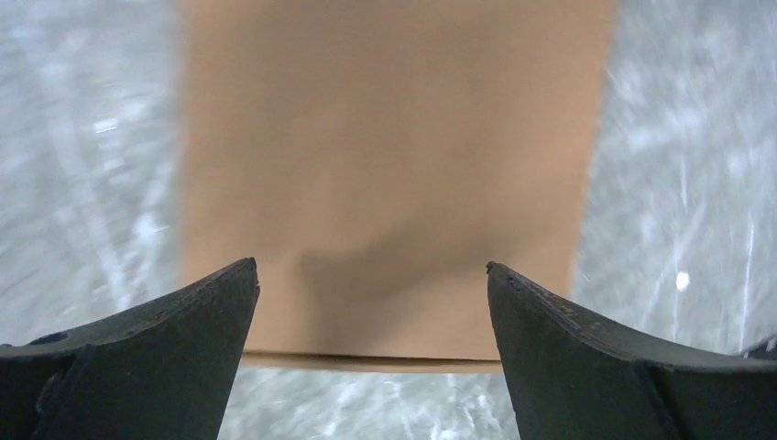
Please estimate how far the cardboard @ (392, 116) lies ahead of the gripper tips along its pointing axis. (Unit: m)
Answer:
0.063 m forward.
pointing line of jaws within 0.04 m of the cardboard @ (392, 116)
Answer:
yep
